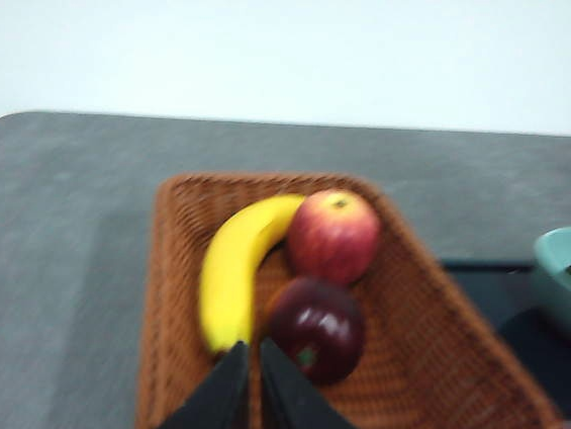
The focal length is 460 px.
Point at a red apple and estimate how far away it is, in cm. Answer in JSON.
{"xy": [331, 235], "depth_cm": 32.9}
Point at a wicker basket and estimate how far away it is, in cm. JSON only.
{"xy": [429, 354], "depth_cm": 28.7}
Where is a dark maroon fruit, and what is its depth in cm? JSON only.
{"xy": [316, 326], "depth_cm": 25.9}
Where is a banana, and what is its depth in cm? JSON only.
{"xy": [232, 267], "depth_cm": 31.6}
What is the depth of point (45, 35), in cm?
61.7
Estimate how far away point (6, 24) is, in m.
0.603
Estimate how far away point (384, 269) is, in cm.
35.2
